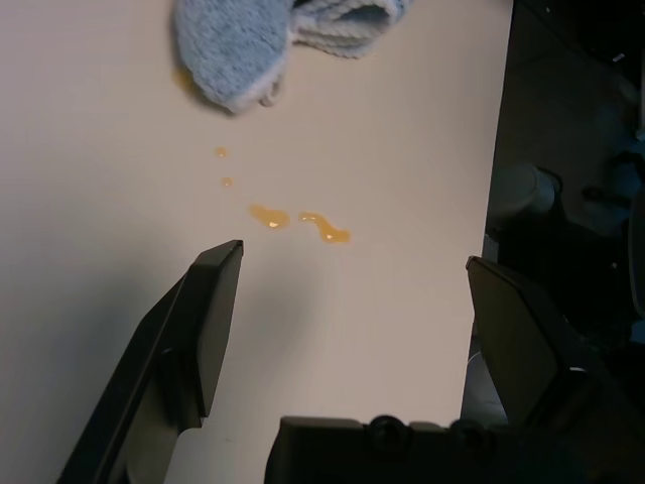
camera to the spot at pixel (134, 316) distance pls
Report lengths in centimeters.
I'd estimate 23.0cm.
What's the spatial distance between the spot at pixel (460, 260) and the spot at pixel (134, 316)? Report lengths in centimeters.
I'd say 24.5cm.
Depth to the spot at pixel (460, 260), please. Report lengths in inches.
I'd estimate 12.9in.
